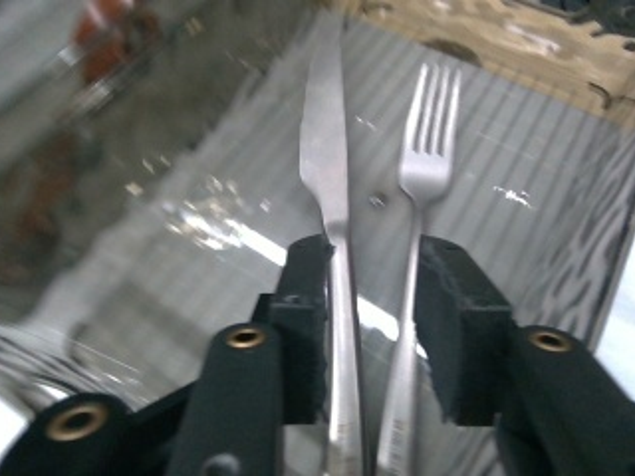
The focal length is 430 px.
(1) Which sits further from the lens, point <491, 371> or the knife at pixel <324, 139>?
Solution: the knife at pixel <324, 139>
(2) Which sits further from the lens, point <427, 185> or point <133, 352>?
Solution: point <427, 185>
(3) Which sits further from the lens, point <477, 213> or point <282, 84>?
Solution: point <282, 84>
(4) Give an estimate of the distance between point <427, 185> and the knife at pixel <324, 139>.
Solution: 57 mm
(5) How far does point <604, 34> lie from the point of view of this shot?
Solution: 208 mm
